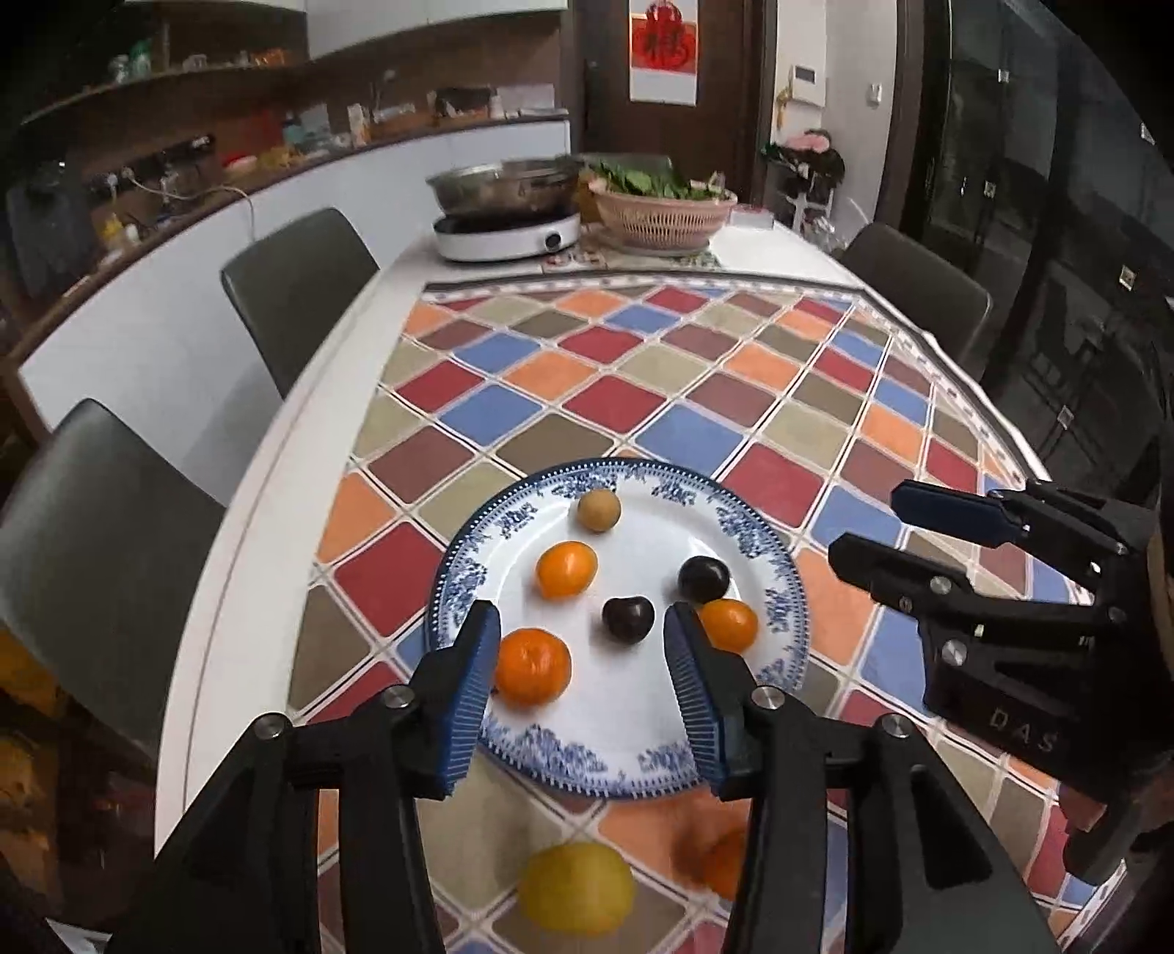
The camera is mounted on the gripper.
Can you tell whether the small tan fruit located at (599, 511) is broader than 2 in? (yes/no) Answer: no
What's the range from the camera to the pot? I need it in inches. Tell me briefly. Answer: 21.4 in or so.
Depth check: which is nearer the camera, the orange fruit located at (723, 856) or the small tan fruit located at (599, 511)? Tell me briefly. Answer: Going with the orange fruit.
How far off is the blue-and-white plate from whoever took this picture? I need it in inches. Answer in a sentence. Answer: Its depth is about 9.8 in.
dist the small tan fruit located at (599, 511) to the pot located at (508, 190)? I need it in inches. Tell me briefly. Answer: Looks like 21.4 in.
